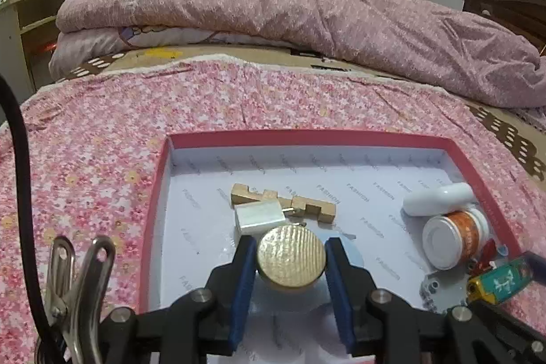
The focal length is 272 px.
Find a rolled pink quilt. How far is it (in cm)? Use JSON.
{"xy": [299, 18], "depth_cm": 53.7}
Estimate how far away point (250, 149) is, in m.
0.219
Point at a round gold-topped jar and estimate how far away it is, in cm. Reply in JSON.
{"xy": [291, 258], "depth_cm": 11.0}
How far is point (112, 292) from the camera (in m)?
0.134
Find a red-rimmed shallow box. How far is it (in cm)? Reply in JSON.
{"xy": [157, 191], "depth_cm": 16.6}
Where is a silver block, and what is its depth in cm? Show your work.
Pixel: (257, 218)
Endpoints: (235, 222), (283, 214)
Span in pixels = sqrt((283 - 235)^2 + (222 - 214)^2) = 49 px
True span: about 2.9 cm
Distance from the camera = focal length * true span / span in pixels = 272 * 2.9 / 49 = 16.1 cm
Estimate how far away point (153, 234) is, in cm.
14.9
